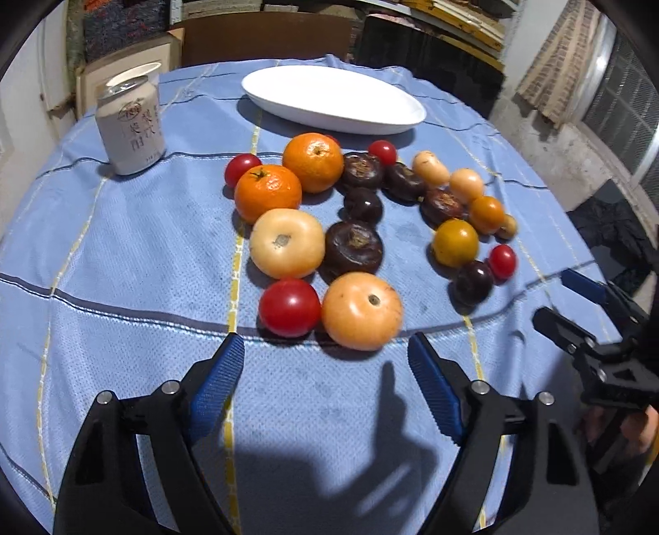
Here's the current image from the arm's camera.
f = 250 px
camera range to the red cherry tomato seen at x=289, y=308 ... 0.12 m
point-to-point distance the dark brown flattened fruit seen at x=353, y=248–the small red tomato seen at x=501, y=261 ... 0.13 m
distance from the yellow-orange tomato seen at x=454, y=243 to the dark purple round fruit seen at x=474, y=281 ... 0.03 m
viewer distance to the yellow-orange tomato seen at x=454, y=243 ... 0.16 m
direct distance the pale orange round fruit seen at x=361, y=311–the red cherry tomato seen at x=289, y=308 ... 0.03 m
the dark purple round fruit seen at x=474, y=281 distance to camera ... 0.15 m
the dark brown flattened fruit seen at x=353, y=248 camera range ... 0.15 m
depth of the beige drink can seen at x=131, y=130 ... 0.14 m
